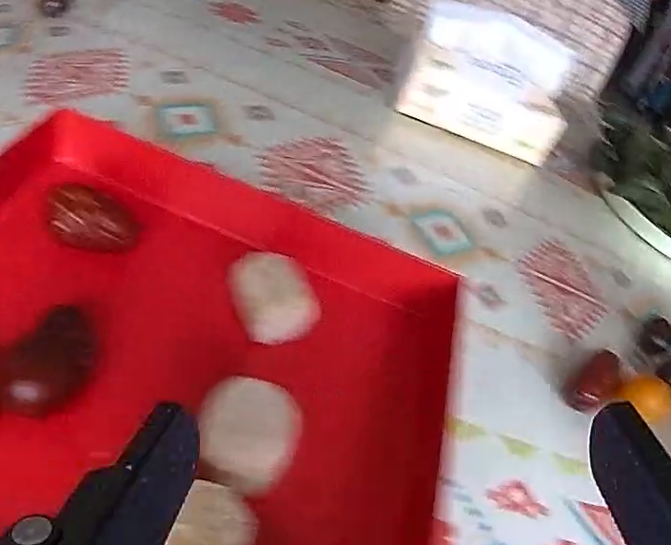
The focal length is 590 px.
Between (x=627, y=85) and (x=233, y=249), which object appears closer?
(x=233, y=249)

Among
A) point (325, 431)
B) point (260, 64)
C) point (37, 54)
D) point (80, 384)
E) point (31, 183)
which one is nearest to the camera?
point (80, 384)

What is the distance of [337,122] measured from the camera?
43.5cm

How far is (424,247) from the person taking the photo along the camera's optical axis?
0.358 m

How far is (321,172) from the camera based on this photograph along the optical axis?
37.9cm

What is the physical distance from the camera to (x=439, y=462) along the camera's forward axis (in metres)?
0.209

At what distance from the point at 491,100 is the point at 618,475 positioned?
411 millimetres

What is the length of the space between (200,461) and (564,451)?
183 mm

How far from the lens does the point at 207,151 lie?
1.165ft

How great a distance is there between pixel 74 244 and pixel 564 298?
0.299 m

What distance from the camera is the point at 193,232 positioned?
29.6cm

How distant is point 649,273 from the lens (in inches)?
17.22

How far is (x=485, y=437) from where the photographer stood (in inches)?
10.53

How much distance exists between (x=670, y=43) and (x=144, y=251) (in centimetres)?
414.5

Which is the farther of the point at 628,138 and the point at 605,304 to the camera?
the point at 628,138

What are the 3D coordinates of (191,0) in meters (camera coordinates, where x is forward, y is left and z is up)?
(0.516, 0.146, 0.262)

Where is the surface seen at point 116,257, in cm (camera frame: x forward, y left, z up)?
(26.7, 10.5, 0.7)
